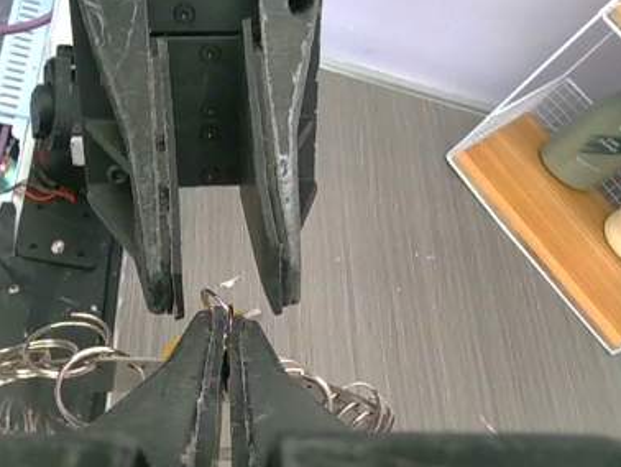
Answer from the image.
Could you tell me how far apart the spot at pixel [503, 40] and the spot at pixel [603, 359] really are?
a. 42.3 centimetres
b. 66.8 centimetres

a

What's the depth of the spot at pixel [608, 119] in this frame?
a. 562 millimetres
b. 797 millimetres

b

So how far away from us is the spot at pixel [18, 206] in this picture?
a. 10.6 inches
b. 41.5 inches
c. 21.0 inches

c

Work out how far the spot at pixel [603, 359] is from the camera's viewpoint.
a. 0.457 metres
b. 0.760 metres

b

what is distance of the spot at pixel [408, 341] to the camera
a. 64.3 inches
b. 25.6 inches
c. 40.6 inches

b

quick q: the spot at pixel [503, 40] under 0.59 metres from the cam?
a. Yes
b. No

b

